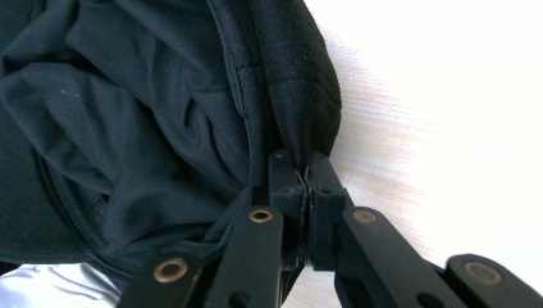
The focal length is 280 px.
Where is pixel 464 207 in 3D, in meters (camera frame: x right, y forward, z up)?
(0.102, 0.146, -0.028)

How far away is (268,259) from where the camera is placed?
5.8 cm

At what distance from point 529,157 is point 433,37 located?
7.4 centimetres

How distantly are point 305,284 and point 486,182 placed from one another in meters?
0.121

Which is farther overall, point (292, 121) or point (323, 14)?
point (323, 14)

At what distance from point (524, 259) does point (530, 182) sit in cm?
4.0

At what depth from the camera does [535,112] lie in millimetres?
131

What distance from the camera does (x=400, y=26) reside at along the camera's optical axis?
14.6cm

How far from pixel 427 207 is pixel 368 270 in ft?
0.384

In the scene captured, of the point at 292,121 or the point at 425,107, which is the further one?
the point at 425,107

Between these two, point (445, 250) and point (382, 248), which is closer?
point (382, 248)

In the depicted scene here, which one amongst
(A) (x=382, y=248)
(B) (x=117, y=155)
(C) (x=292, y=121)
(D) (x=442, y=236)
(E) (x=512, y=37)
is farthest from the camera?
(B) (x=117, y=155)

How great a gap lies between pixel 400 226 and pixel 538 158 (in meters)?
0.072

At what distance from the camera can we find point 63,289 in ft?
0.873

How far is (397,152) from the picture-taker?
0.154 metres

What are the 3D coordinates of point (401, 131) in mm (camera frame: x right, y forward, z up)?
(72, 152, 12)

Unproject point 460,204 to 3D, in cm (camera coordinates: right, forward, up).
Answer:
(10.1, 14.7, -2.7)

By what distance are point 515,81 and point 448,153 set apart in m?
0.043

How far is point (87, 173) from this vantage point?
0.197 metres

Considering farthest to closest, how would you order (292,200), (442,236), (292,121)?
(442,236)
(292,121)
(292,200)

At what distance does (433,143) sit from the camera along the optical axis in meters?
0.148

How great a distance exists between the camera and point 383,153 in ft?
0.516

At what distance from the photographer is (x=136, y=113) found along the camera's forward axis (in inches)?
6.93
